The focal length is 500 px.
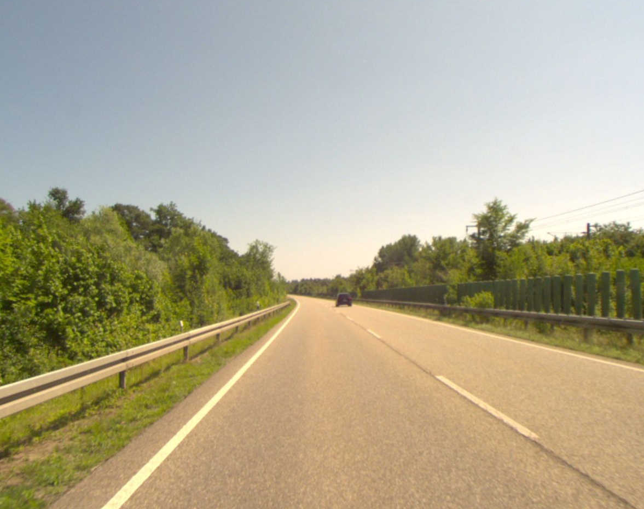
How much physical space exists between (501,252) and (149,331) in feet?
70.4

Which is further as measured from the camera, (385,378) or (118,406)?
(385,378)

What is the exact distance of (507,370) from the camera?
10161mm

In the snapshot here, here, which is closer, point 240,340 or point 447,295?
point 240,340

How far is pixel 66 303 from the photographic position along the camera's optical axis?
1426cm

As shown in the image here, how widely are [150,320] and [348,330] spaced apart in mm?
8664

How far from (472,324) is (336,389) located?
15.4m

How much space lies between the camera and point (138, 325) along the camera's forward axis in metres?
16.5

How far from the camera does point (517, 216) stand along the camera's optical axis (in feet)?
99.2

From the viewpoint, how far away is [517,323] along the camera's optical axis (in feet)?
62.4

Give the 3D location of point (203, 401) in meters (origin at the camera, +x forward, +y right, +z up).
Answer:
(7.89, -1.93, -2.40)

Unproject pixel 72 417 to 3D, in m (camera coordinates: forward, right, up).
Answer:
(7.22, -3.75, -2.45)

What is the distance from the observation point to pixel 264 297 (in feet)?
188

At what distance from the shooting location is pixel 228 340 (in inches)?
736

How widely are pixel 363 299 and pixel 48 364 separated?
200ft

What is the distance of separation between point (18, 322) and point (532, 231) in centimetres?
2774

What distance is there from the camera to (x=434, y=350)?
14.0 metres

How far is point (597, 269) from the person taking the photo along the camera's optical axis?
836 inches

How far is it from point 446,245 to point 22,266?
37.6 metres

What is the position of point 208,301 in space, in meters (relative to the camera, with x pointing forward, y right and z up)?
(27.36, -6.30, -2.64)

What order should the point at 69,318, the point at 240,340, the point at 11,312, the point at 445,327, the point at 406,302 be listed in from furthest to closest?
the point at 406,302 → the point at 445,327 → the point at 240,340 → the point at 69,318 → the point at 11,312

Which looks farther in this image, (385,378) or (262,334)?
(262,334)

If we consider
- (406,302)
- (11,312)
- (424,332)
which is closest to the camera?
(11,312)
